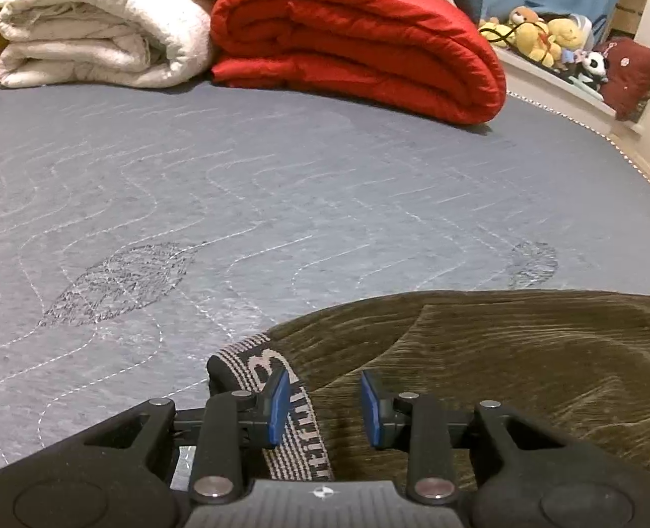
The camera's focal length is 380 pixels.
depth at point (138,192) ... 362 mm.
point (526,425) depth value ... 80 mm.
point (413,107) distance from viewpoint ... 688 mm.
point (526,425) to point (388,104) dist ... 732 mm.
